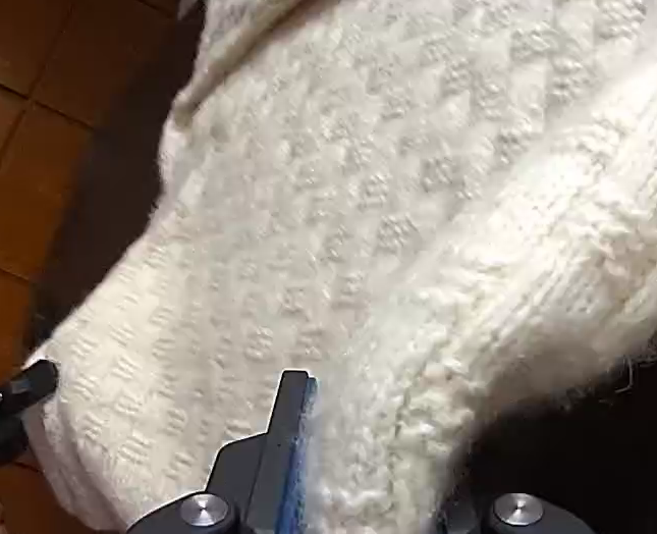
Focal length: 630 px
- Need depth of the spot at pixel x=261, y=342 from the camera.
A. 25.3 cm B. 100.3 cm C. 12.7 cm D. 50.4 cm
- A
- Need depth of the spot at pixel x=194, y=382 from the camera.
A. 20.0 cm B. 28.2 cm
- B
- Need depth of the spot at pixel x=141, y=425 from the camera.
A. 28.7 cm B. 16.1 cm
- A
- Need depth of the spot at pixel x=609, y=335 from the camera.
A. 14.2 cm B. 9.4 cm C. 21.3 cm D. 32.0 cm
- B
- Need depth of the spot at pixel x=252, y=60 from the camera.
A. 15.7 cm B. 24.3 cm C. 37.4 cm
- C
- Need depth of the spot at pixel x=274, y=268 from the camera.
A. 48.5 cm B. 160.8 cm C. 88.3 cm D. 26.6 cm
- D
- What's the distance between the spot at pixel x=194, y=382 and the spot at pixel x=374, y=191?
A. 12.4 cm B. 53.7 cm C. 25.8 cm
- A
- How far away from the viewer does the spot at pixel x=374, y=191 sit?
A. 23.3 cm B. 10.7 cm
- A
